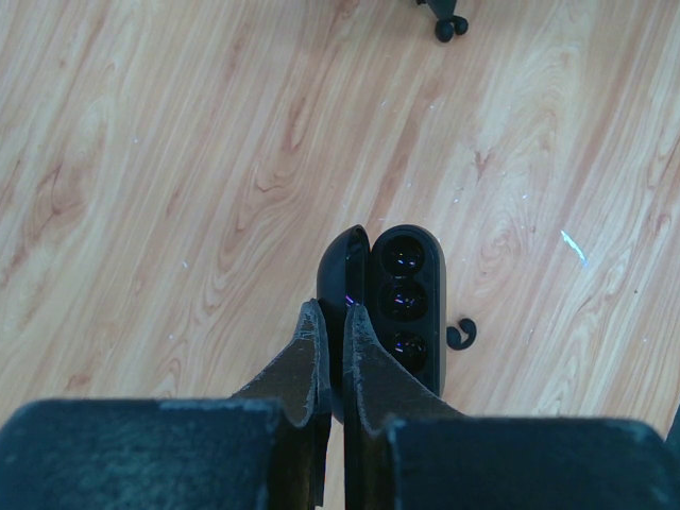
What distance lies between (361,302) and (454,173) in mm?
267

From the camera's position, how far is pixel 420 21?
1.294 feet

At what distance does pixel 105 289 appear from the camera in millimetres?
416

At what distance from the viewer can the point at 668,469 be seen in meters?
0.03

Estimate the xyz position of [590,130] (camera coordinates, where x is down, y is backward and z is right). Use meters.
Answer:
(-0.100, -0.366, 0.201)

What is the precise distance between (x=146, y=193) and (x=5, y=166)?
152 mm

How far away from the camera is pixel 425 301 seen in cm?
14.7

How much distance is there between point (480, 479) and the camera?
0.103 feet

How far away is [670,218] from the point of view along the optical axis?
0.35m

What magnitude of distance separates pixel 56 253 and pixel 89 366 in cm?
11.0

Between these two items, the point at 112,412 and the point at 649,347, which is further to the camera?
the point at 649,347

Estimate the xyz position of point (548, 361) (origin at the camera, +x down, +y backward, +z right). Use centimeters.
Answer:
(8.3, -35.6, 16.3)

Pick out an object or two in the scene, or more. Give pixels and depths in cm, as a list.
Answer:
- open black charging case (406, 291): 14.7 cm

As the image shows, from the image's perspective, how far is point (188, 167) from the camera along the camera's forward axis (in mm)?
415

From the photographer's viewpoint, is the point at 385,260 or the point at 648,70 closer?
the point at 385,260

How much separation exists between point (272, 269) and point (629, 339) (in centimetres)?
28.9

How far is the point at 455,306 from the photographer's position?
14.57 inches

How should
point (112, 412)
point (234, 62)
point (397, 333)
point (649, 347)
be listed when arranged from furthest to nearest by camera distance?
1. point (234, 62)
2. point (649, 347)
3. point (397, 333)
4. point (112, 412)
